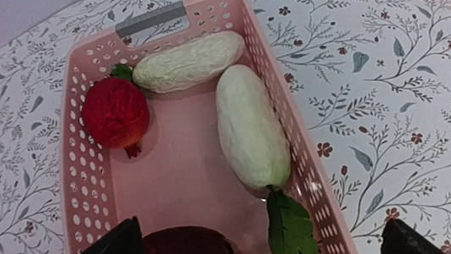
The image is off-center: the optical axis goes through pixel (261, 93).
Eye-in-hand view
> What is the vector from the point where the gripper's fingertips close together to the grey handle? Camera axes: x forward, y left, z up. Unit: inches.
(7.5, 3.7, 5.4)
